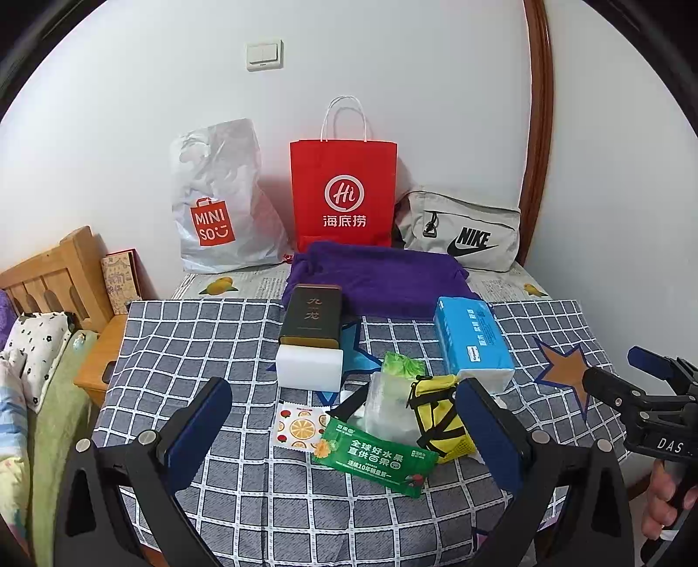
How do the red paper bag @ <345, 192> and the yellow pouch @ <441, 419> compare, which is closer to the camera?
yellow pouch
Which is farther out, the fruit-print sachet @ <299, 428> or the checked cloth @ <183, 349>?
checked cloth
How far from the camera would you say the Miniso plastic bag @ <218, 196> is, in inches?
17.3
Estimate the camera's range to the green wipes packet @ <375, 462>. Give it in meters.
0.244
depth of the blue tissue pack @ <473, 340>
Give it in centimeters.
33.1
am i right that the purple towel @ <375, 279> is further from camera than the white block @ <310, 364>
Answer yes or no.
Yes.
